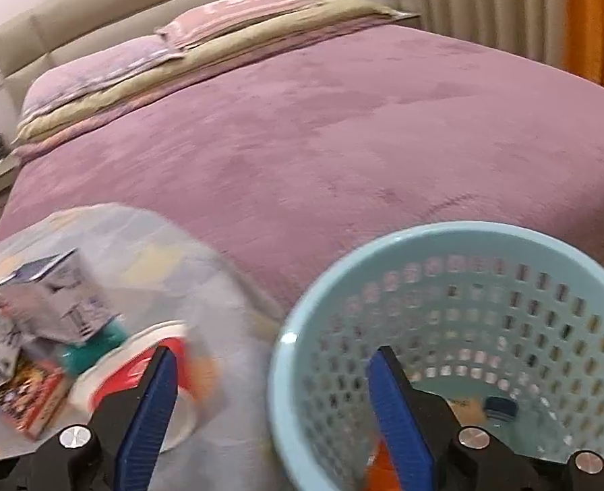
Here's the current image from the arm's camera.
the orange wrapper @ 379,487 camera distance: 32.2 centimeters
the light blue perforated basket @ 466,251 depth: 33.3 centimeters
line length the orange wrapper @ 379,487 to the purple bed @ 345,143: 66.0 centimeters
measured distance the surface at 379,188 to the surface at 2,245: 58.4 centimeters
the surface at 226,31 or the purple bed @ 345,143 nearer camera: the purple bed @ 345,143
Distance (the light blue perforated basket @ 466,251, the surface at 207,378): 23.0 centimeters
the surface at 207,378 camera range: 25.1 centimeters
